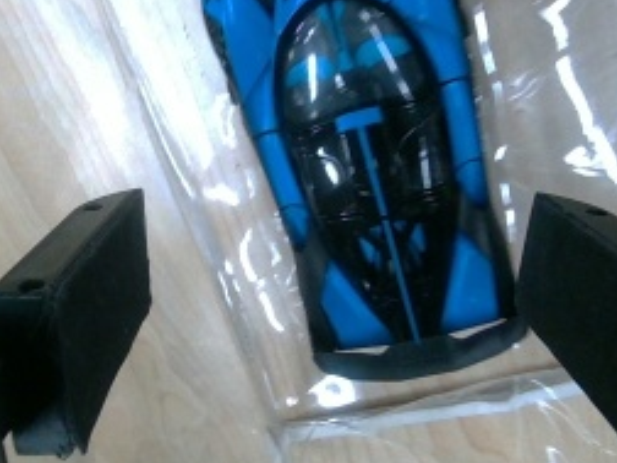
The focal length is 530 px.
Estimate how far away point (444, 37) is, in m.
0.139
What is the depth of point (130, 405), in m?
0.234
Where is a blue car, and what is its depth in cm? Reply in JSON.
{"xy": [336, 25], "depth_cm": 13.9}
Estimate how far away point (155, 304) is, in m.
0.211
